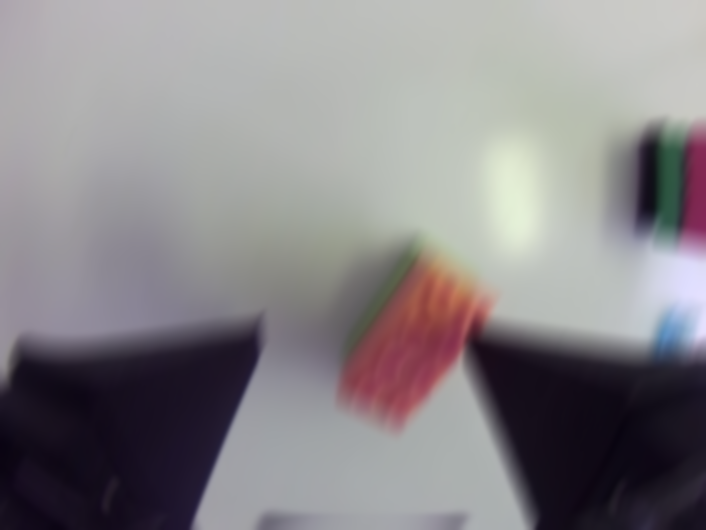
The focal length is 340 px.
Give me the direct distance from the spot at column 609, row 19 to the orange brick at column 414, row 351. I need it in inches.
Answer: 9.9 inches
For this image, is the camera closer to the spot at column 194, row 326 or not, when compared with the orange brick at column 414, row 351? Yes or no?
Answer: No
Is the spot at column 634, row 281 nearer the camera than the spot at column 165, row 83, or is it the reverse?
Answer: The spot at column 165, row 83
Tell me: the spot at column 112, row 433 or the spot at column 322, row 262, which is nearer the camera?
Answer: The spot at column 112, row 433
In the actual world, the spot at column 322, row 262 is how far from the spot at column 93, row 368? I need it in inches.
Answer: 4.6 inches
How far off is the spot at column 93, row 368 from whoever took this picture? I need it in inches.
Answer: 1.8 inches
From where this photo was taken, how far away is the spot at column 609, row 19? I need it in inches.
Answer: 5.1 inches
